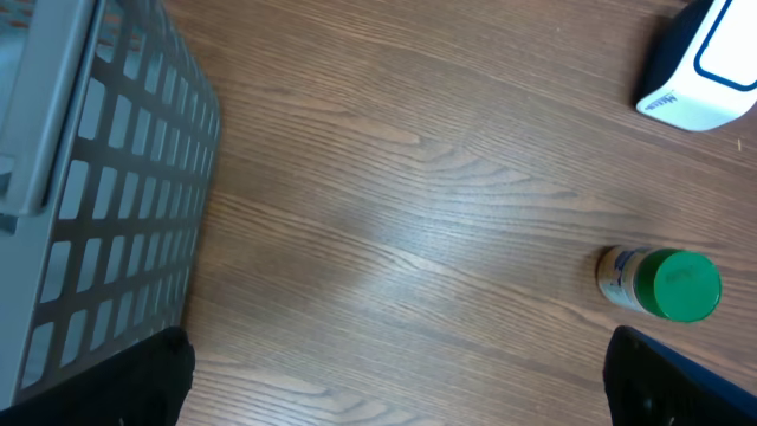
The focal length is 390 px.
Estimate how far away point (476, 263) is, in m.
0.415
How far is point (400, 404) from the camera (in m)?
0.405
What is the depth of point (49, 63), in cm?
12.5
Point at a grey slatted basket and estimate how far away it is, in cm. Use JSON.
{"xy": [111, 111], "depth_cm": 17.2}
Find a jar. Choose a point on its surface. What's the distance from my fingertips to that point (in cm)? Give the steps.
Where the fingertips would meet: pixel (376, 350), depth ≈ 9.5 cm
Jar: pixel (660, 282), depth ≈ 34.2 cm
Ahead = object depth - fingertip depth = 34.2 - 9.5 = 24.7 cm
Right of the fingertips ≈ 25.3 cm
Down from the fingertips ≈ 2.8 cm
Distance = sqrt(ahead^2 + right^2 + down^2) = sqrt(24.7^2 + 25.3^2 + 2.8^2) = 35.5 cm
